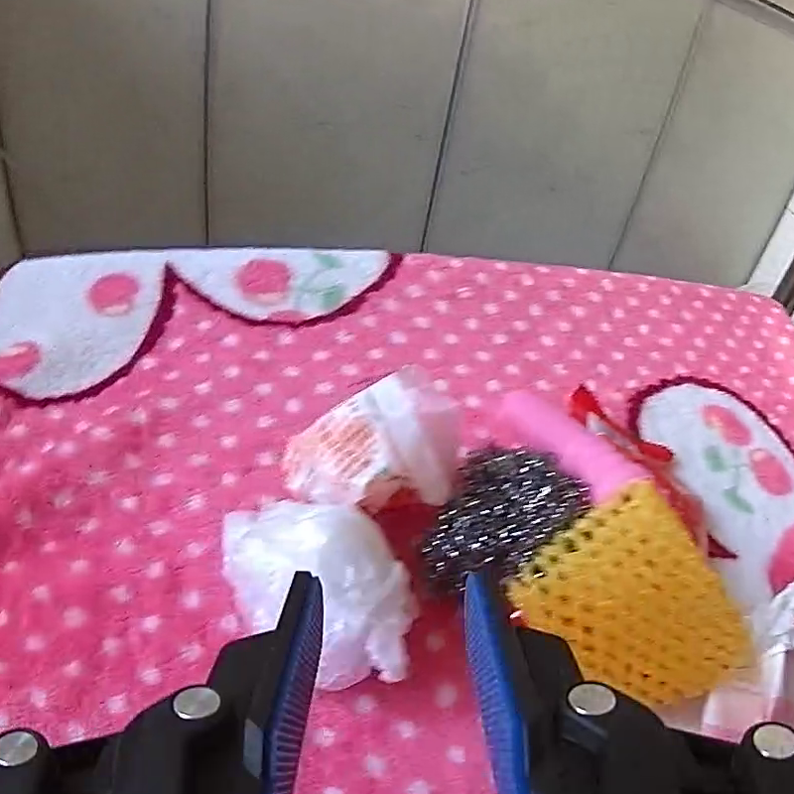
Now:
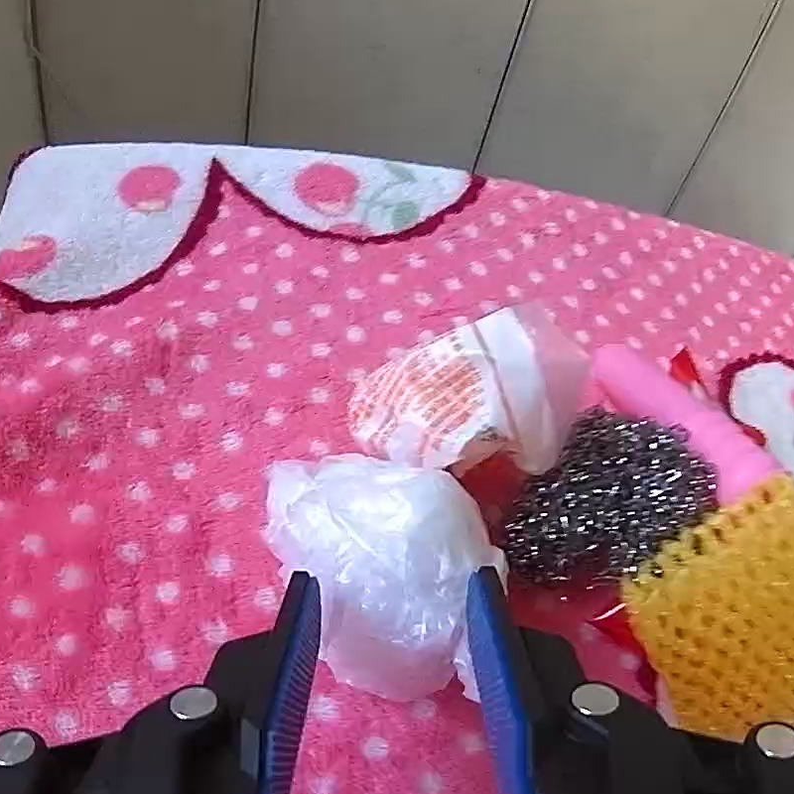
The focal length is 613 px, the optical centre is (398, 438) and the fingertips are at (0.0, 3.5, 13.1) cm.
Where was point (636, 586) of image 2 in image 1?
[520, 584]
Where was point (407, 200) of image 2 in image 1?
[334, 284]
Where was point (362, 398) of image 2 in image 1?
[291, 457]
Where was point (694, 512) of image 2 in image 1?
[566, 520]
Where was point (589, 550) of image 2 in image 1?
[487, 561]
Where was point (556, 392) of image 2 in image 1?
[435, 436]
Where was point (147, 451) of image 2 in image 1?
[128, 514]
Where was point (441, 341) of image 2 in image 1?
[342, 406]
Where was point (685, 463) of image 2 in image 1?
[555, 481]
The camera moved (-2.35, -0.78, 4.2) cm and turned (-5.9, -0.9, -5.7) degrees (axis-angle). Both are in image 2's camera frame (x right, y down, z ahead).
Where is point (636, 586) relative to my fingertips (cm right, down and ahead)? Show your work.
Same point in image 1: (520, 584)
Lens distortion: too large to triangulate
Estimated depth ≈ 14.4 cm
Right of the camera ≈ 6.1 cm
Down from the camera ≈ 3.7 cm
Offset = (right, down, depth) − fingertips = (6.1, 3.7, 14.4) − (0.0, 3.5, 13.1) = (6.1, 0.2, 1.3) cm
If I closed now, would that point be between the fingertips? no
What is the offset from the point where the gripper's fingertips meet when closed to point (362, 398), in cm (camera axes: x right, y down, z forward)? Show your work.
Same point in image 1: (291, 457)
Lens distortion: small
Corrected for the turn = (291, 457) rotated by (5.9, 0.9, 5.7) degrees = (302, 384)
Disparity in x = 302 − 362 = -60 px
Pixels from centre = 302 − 398 = -96 px
Depth = (focal length × move right − pixels from centre × move ahead) ÷ disparity = (613 × (-2.35) − (-96) × 4.2) ÷ (-60) = (-1440.55 − (-403.2)) ÷ (-60) = -1037.35 ÷ (-60) = 17.3 cm
Right of the camera = (x − centre x) × depth ÷ focal length = (362 − 398) × 17.3 ÷ 613 = -1.0 cm
Down from the camera = (y − centre y) × depth ÷ focal length = (398 − 438) × 17.3 ÷ 613 = -1.1 cm
Offset = (right, down, depth) − fingertips = (-1.0, -1.1, 17.3) − (0.0, 3.5, 13.1) = (-1.0, -4.6, 4.2) cm
If I closed now, would that point be between the fingertips? no
